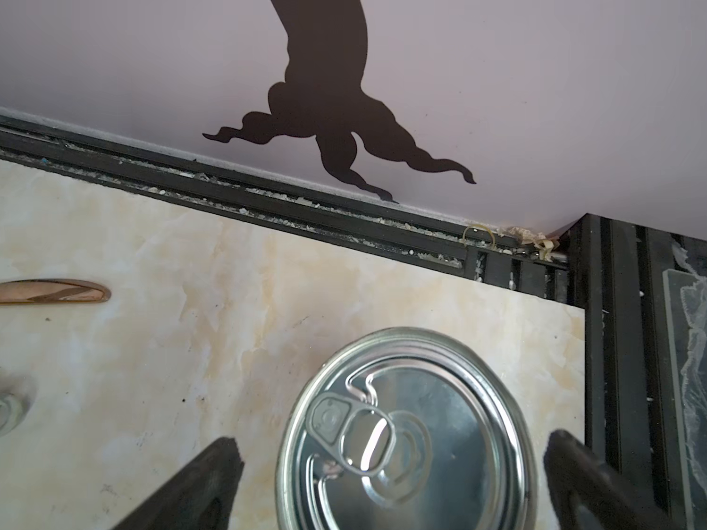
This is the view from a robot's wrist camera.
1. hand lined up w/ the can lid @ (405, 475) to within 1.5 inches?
Yes.
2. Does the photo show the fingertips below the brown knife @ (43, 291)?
Yes.
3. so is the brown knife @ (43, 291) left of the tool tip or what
Yes.
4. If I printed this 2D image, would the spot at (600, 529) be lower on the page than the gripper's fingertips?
Yes.
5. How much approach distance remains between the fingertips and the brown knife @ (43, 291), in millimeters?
Approximately 137 millimeters.
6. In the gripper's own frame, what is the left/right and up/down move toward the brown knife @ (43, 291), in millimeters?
Left by 246 millimeters and down by 29 millimeters.
